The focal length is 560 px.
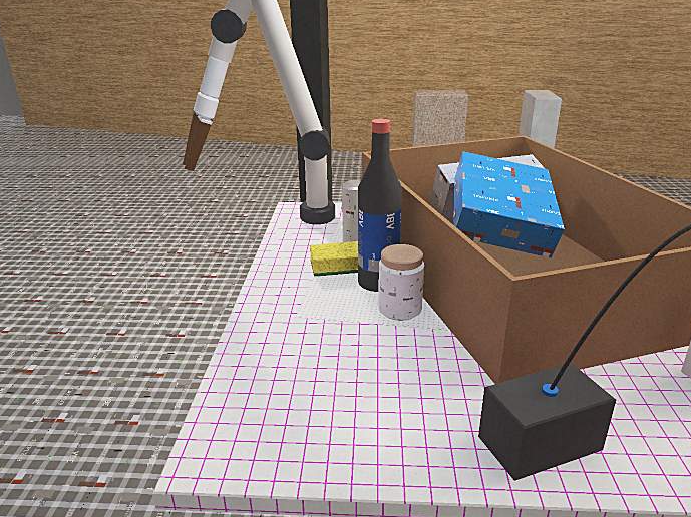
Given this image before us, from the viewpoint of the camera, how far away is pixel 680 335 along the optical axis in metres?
0.85

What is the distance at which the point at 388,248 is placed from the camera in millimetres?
926

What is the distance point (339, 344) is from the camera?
2.880ft

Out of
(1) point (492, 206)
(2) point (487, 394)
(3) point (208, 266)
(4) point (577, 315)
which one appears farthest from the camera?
(3) point (208, 266)

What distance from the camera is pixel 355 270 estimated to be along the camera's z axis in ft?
3.55

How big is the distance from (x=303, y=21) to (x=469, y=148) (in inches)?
37.75

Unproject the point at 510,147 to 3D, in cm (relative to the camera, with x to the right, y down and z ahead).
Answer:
(38.6, -25.8, 131.3)

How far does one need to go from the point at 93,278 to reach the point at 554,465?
235.2 cm

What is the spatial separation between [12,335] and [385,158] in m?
1.87

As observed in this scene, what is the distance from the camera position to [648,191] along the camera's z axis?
0.98m

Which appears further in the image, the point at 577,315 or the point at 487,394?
the point at 577,315

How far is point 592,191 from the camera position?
1.11m

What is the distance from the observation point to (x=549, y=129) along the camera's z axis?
8.813 ft

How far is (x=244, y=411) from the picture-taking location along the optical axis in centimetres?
74.5

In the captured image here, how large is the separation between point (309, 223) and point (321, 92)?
0.90 metres

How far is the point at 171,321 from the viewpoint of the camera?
221.6cm

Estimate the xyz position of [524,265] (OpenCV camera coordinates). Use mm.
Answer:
(348, 13, 1099)

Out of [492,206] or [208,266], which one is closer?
[492,206]

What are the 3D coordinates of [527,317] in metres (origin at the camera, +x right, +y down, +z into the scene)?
(0.238, 0.077, 0.739)

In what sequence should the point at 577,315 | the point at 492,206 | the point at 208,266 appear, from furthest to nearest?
the point at 208,266 → the point at 492,206 → the point at 577,315

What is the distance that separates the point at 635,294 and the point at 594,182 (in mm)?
391

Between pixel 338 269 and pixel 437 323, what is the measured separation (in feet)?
0.78
